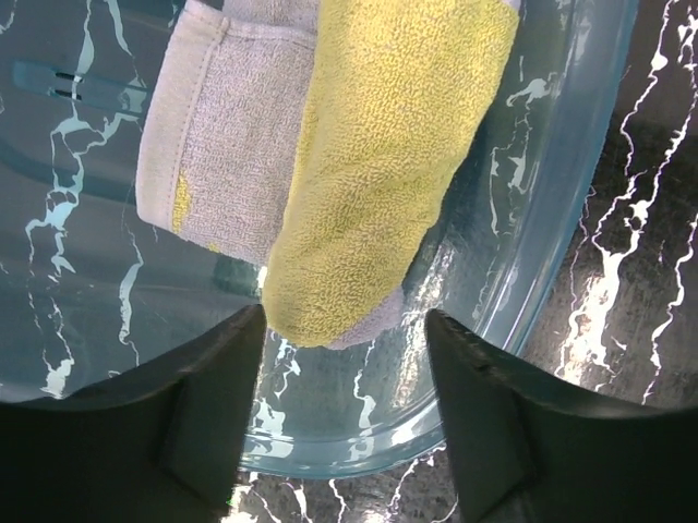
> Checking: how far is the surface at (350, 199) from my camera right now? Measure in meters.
Looks like 0.142 m.
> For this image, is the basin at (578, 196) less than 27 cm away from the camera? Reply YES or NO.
YES
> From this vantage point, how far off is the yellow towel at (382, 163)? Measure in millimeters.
141 mm, roughly.
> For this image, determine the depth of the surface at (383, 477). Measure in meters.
Estimated at 0.250 m.
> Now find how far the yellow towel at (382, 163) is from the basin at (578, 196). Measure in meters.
My estimate is 0.126 m.
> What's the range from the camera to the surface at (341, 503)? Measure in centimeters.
About 25.5 cm from the camera.
